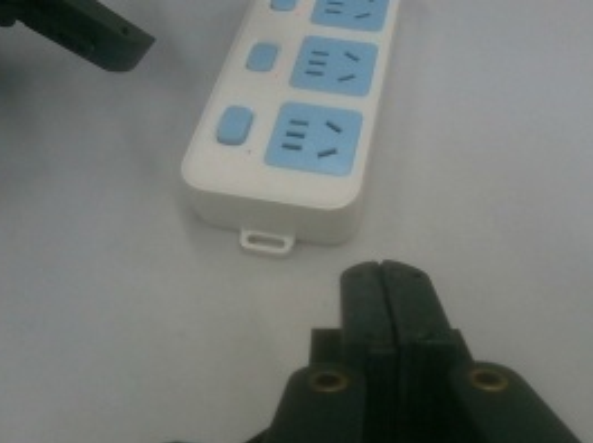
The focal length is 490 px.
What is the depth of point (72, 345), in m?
0.18
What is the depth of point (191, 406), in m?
0.17
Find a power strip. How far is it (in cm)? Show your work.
Position in the image: (280, 146)
Edge pixels: (209, 105), (372, 134)
Apparent size = √((372 - 209)² + (134 - 105)²) = 166 px
Real size ≈ 6.9 cm
Distance = focal length · real size / apparent size = 490 · 6.9 / 166 = 20.4 cm
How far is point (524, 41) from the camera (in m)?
0.26
